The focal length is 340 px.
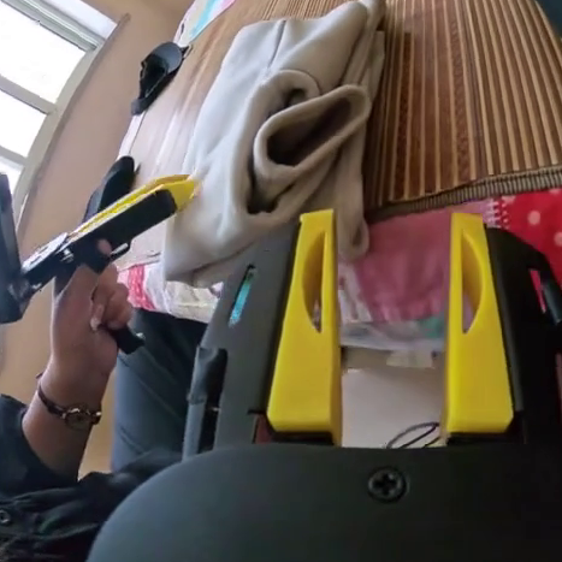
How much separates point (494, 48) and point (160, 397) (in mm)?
584

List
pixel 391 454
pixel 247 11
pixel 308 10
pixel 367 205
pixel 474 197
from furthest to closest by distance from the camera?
pixel 247 11 → pixel 308 10 → pixel 367 205 → pixel 474 197 → pixel 391 454

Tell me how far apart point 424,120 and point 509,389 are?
21.6 centimetres

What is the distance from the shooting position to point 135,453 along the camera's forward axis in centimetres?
44.6

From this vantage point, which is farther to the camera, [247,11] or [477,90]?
[247,11]

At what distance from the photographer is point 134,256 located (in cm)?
62.1

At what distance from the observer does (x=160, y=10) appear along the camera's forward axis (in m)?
1.484

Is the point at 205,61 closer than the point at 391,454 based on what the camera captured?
No

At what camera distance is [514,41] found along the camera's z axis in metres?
0.163

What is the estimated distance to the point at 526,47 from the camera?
0.511 ft

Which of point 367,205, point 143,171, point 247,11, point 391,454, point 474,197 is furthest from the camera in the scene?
point 143,171

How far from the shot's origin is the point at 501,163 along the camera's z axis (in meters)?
0.160

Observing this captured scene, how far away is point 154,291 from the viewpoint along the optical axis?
521 millimetres

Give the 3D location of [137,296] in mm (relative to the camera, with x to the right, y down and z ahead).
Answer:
(-256, 33, 599)

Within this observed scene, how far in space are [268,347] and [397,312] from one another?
0.512ft

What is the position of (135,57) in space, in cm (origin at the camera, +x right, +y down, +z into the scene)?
(-82.8, -106.6, 146.6)

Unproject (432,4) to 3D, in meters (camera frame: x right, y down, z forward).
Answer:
(0.130, -0.268, 0.232)

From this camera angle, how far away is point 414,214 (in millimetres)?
204

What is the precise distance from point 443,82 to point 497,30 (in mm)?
66

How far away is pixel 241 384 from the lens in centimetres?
7.6

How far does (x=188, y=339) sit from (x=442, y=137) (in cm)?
50.6

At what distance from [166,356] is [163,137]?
1.618 feet

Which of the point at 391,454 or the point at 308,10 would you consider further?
the point at 308,10
